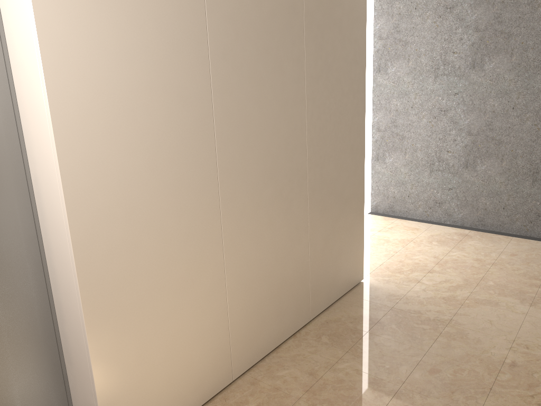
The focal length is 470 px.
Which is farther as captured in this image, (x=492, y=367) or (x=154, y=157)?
(x=492, y=367)

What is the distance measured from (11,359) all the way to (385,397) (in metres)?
1.80

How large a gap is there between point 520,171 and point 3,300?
4.51 metres

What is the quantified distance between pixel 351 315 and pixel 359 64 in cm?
178

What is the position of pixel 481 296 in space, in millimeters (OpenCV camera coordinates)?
(1582, 699, 3511)

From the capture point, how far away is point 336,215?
3.35 m

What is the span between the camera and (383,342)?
9.75 feet

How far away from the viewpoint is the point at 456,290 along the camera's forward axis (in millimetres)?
3618

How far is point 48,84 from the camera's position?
5.27 ft

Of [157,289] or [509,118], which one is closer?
[157,289]

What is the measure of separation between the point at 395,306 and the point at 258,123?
5.83 feet

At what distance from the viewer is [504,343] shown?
2.90m

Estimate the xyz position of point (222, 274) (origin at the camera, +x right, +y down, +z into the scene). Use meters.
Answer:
(-0.25, 0.37, 2.45)

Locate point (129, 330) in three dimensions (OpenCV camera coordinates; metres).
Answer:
(-0.61, 0.55, 2.02)

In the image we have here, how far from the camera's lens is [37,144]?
173cm

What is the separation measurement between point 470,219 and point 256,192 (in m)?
3.28

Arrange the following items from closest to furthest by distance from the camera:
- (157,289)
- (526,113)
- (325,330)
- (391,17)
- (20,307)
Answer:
(20,307) < (157,289) < (325,330) < (526,113) < (391,17)

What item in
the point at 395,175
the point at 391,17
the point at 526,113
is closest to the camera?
the point at 526,113

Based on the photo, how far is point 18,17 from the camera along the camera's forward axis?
5.24 feet

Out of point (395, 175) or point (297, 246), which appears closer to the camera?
point (297, 246)

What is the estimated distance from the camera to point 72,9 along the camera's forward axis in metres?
1.64

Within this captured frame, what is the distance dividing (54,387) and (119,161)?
102cm

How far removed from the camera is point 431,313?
3.29 metres
